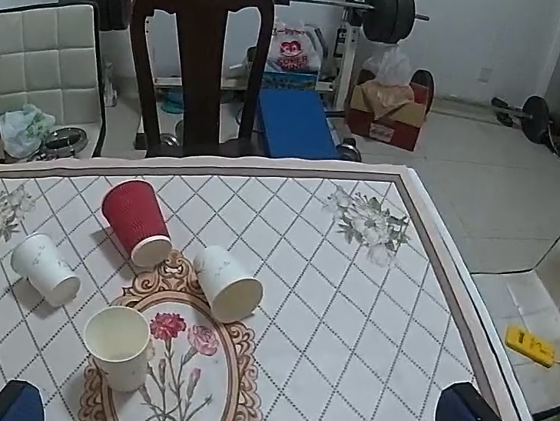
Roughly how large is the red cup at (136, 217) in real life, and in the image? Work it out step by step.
Actual size ≈ 12.9 cm
Edges: (118, 185), (162, 261)
Size in pixels = √((162 − 118)² + (261 − 185)²) = 88 px
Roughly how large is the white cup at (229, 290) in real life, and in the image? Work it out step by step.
Actual size ≈ 10.6 cm
Edges: (195, 256), (251, 312)
Size in pixels = √((251 − 195)² + (312 − 256)²) = 79 px
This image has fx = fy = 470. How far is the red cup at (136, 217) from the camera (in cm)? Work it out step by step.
Distance = focal length × actual size / size in pixels = 470 × 12.9 / 88 = 68.9 cm
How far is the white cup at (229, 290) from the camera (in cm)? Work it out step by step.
Distance = focal length × actual size / size in pixels = 470 × 10.6 / 79 = 63.1 cm
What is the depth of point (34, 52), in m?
1.364
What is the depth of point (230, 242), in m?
0.731
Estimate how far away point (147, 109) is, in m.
1.397
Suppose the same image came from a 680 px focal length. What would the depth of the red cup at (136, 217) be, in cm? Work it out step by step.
Distance = focal length × actual size / size in pixels = 680 × 12.9 / 88 = 99.7 cm
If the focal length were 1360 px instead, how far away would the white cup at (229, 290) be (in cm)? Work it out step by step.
Distance = focal length × actual size / size in pixels = 1360 × 10.6 / 79 = 182.5 cm
